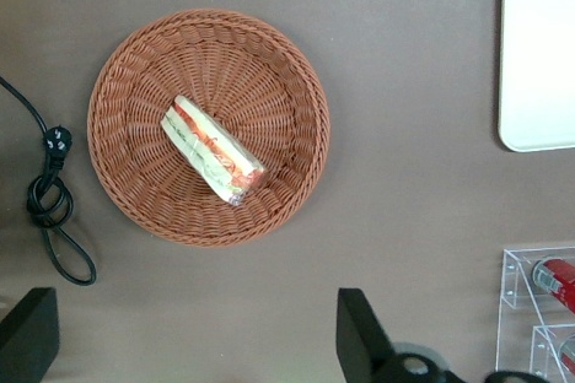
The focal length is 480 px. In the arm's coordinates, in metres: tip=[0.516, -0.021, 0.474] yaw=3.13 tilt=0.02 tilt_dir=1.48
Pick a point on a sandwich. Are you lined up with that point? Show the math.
Sandwich: pixel (213, 150)
Spot straight below the gripper: (225, 119)
Error right in the picture ≈ -0.013 m
Error up in the picture ≈ -0.025 m
Picture right, in the arm's axes = (cos(yaw), sin(yaw)) = (cos(3.13), sin(3.13)) = (-1.000, 0.012)
Picture up, in the arm's axes = (-sin(yaw), cos(yaw)) = (-0.012, -1.000)
Move = error right × picture right + error up × picture up = -0.013 × (-1.000, 0.012) + (-0.025) × (-0.012, -1.000) = (0.013, 0.025) m
Target = tip + move = (0.516, -0.021) + (0.013, 0.025) = (0.529, 0.004) m
Distance to move = √(0.013² + 0.025²) = 0.028 m
Lined up (within 0.02 m)? 0.028 ≥ 0.02, so no
